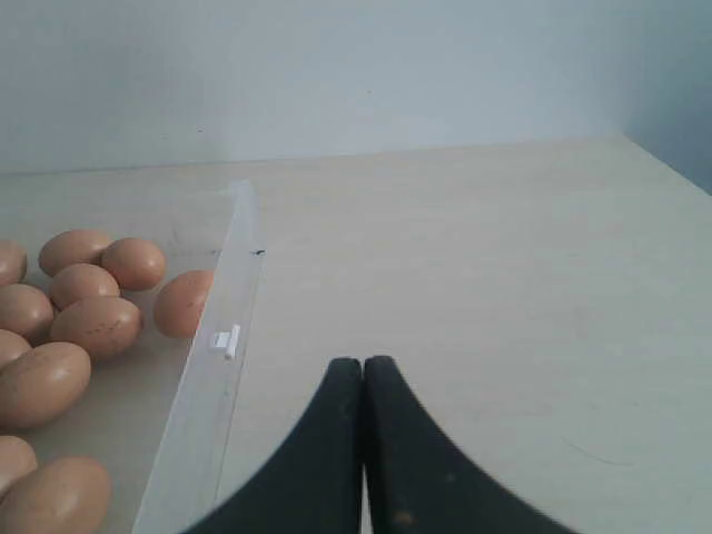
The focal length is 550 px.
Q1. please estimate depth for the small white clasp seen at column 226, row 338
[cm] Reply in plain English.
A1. Its depth is about 35.8 cm.

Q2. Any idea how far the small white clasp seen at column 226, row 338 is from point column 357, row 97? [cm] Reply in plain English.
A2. roughly 39.7 cm

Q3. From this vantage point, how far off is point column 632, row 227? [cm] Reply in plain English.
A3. 52.8 cm.

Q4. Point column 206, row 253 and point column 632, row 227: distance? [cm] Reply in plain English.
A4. About 40.3 cm apart.

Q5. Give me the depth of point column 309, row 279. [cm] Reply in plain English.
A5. 46.7 cm, roughly.

